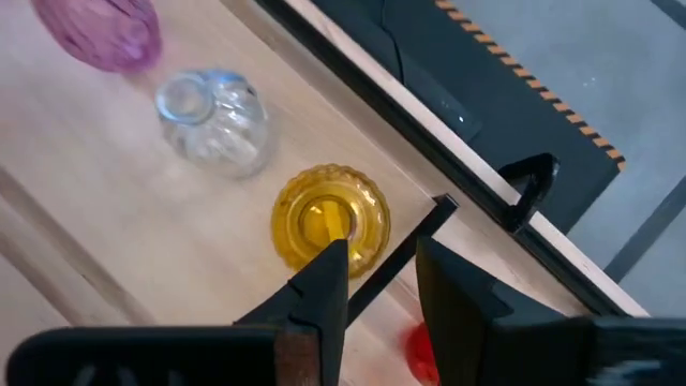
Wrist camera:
Aligning the TCP with the yellow vase at column 327, row 219 requires a shift to the left.
The estimated depth of the yellow vase at column 327, row 219 from the camera is seventeen centimetres.
